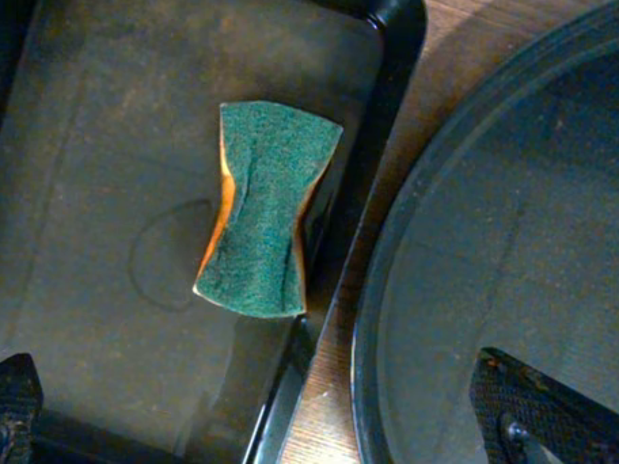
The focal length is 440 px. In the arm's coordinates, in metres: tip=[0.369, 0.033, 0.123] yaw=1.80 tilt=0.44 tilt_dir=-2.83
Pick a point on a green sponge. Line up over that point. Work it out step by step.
Green sponge: at (265, 206)
Where the gripper would land: (265, 291)
Gap right in the picture ≈ -0.001 m
Gap up in the picture ≈ 0.037 m
Picture right, in the arm's axes = (cos(yaw), sin(yaw)) = (cos(1.80), sin(1.80)) = (-0.227, 0.974)
Picture up, in the arm's axes = (-sin(yaw), cos(yaw)) = (-0.974, -0.227)
Move = gap right × picture right + gap up × picture up = -0.001 × (-0.227, 0.974) + 0.037 × (-0.974, -0.227) = (-0.036, -0.009) m
New position = tip + move = (0.369, 0.033) + (-0.036, -0.009) = (0.333, 0.024) m
Distance to move = √((-0.036)² + (-0.009)²) = 0.037 m
Lined up before the move (within 0.02 m)? 0.037 ≥ 0.02, so no
